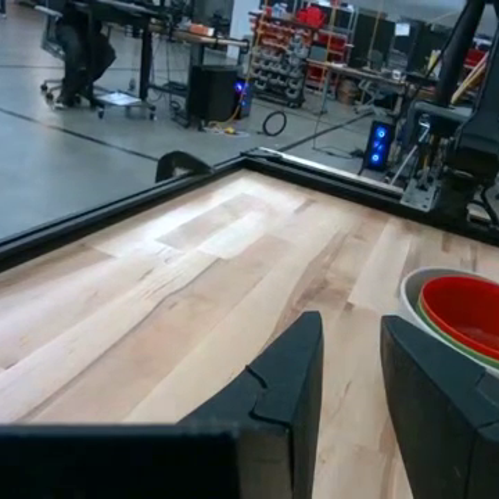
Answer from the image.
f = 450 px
1. To grab the red bowl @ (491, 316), do I steer left or right?
Right.
2. How much distance separates the camera from the red bowl?
Estimated at 388 mm.
